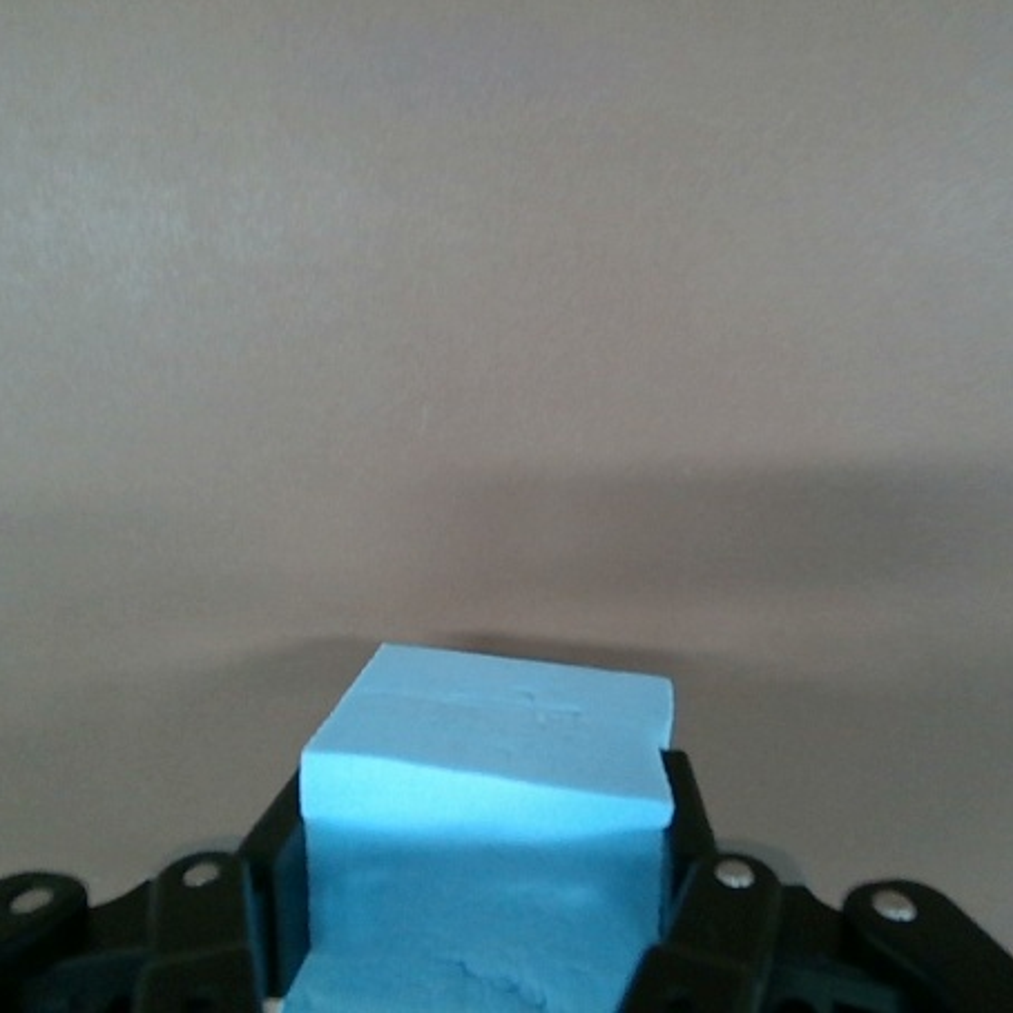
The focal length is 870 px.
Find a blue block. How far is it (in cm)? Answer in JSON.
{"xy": [487, 799], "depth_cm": 12.7}
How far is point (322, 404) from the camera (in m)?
0.201
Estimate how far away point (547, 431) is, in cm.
20.5
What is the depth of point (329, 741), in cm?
13.4
